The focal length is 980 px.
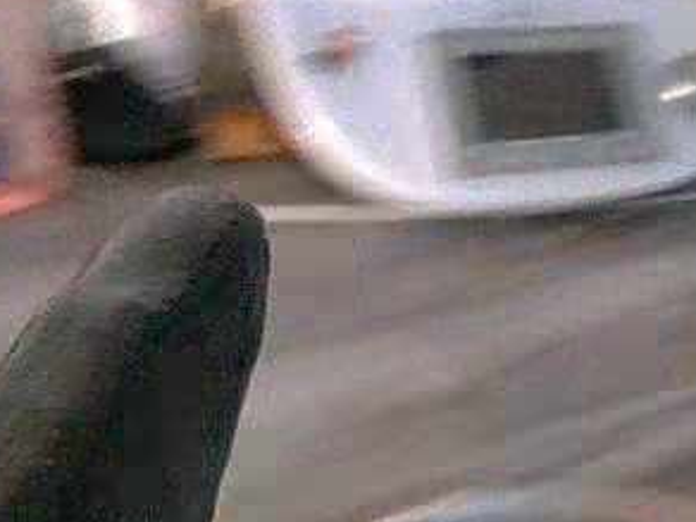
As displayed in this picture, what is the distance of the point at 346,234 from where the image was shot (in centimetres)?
50.0

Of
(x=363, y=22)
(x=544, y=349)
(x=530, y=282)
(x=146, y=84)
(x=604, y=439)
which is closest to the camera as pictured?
(x=604, y=439)

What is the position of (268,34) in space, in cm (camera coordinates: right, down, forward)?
(-4.0, -11.5, 49.9)

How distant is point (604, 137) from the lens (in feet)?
1.632

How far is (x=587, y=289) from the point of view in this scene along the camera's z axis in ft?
1.420

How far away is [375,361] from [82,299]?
1.016ft

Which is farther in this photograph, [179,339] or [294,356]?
[294,356]

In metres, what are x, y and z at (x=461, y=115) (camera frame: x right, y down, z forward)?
(0.058, -0.075, 0.493)

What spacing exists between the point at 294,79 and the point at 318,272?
10.2 centimetres

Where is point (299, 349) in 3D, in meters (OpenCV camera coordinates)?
(-0.018, 0.035, 0.398)

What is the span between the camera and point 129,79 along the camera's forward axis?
0.612 meters

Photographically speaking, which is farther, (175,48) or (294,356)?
(175,48)

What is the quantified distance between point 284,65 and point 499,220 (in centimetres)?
13.6

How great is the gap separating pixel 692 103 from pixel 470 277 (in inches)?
6.76

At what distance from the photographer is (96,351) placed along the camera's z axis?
0.237ft

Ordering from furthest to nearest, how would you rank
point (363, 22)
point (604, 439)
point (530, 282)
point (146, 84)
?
point (146, 84) → point (363, 22) → point (530, 282) → point (604, 439)

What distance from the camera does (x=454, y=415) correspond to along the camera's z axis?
34.8cm

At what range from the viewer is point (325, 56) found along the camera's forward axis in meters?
0.498

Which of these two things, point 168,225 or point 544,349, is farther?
point 544,349

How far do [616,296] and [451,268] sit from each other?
0.080 m

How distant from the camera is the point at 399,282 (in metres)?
0.449

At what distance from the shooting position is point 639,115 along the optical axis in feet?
1.652

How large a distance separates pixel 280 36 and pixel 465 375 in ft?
0.714
